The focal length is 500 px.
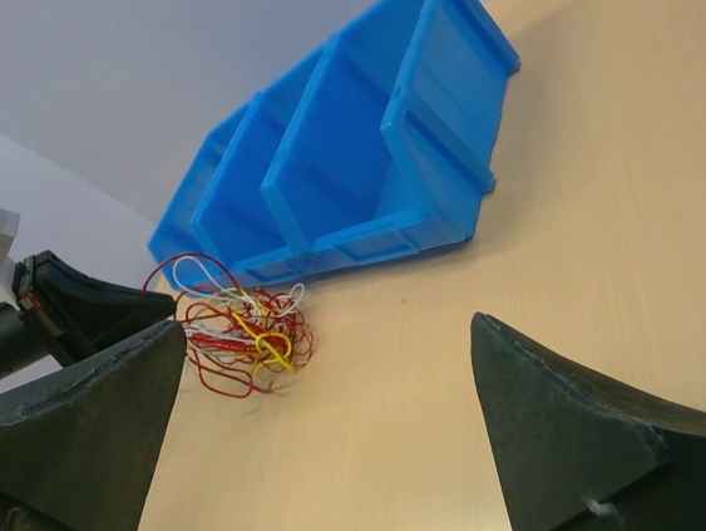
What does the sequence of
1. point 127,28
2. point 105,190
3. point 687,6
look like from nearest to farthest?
1. point 687,6
2. point 127,28
3. point 105,190

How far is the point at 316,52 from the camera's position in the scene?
1.798 ft

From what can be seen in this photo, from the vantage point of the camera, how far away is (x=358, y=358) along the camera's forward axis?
1.315 ft

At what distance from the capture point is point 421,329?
365 mm

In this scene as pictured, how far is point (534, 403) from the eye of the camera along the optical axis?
10.1 centimetres

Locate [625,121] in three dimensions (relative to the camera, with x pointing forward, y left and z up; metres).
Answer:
(0.328, -0.180, 0.095)

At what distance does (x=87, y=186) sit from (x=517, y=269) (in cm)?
89.5

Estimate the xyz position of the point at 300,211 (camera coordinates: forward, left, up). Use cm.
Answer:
(41.6, 4.4, 4.5)

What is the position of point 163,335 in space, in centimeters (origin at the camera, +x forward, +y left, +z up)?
(13.0, 5.0, -1.9)

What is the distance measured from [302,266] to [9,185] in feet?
2.32

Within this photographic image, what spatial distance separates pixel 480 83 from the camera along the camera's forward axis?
0.39m

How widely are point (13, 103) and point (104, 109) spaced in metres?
0.18

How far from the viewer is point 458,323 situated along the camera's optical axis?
34.3 cm

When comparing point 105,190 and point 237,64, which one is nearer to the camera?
point 237,64

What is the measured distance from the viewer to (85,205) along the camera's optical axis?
3.061ft

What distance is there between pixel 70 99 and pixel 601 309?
2.899ft

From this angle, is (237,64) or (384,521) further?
(237,64)

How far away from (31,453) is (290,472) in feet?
1.12

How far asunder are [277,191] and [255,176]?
0.18m

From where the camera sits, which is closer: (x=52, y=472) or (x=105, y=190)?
(x=52, y=472)

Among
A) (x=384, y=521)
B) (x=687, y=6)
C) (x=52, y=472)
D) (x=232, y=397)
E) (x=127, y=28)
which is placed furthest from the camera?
(x=127, y=28)

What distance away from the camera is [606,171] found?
12.54 inches

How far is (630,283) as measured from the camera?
270mm
